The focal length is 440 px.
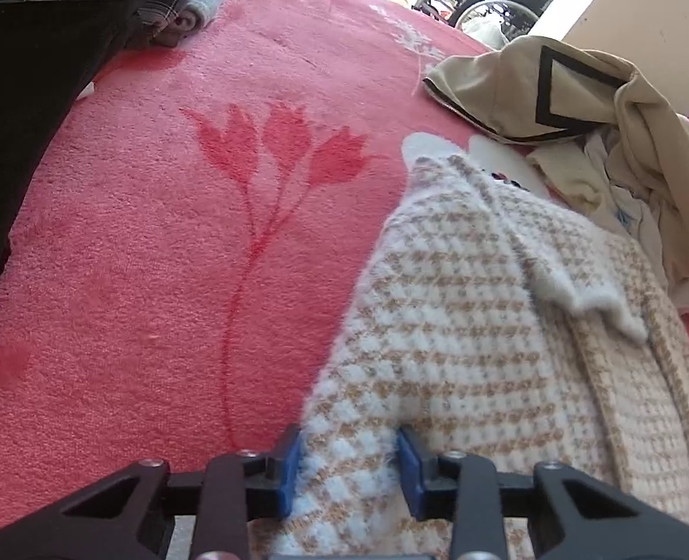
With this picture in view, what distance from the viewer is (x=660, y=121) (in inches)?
14.14

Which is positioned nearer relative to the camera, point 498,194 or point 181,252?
point 181,252

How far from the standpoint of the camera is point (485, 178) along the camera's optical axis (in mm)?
283

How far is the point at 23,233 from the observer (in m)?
0.170

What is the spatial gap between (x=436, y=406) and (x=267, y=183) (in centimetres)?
16.0

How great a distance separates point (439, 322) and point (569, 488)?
11.8 cm

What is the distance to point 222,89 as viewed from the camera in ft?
0.971

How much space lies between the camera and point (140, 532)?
63 mm

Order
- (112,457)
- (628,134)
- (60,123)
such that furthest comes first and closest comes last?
(628,134) > (60,123) > (112,457)

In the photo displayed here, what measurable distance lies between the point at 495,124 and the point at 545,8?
1824mm

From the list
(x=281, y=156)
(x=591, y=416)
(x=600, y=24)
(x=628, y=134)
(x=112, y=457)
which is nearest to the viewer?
(x=112, y=457)

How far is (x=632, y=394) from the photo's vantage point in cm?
25.1

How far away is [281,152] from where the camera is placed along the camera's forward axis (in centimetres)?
27.7

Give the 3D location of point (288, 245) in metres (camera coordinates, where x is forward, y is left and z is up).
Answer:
(0.231, 0.029, 0.018)

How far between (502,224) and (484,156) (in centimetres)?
16.5

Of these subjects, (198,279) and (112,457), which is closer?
(112,457)

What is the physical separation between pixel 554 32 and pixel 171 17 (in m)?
1.846

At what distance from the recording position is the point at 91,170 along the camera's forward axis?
0.207m

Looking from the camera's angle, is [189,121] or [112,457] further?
[189,121]

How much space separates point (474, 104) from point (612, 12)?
161.8 cm

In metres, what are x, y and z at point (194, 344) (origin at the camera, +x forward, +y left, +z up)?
(0.178, 0.064, -0.026)

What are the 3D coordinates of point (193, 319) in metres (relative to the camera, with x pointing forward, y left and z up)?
(0.184, 0.066, -0.016)

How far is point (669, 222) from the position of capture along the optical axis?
416 mm
